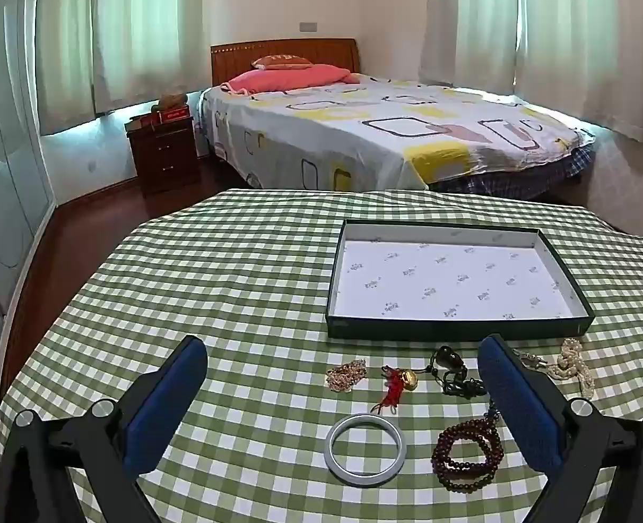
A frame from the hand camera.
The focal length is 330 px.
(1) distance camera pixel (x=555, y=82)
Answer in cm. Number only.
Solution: 122.7
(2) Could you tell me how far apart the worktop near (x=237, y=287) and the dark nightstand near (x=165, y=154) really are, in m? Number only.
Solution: 1.911
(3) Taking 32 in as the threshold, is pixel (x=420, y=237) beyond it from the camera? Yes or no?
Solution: no
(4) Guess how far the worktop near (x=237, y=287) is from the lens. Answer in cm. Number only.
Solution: 43.6
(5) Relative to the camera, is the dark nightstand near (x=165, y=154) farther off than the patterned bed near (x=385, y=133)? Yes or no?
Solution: yes
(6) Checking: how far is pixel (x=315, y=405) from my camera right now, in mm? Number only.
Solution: 288
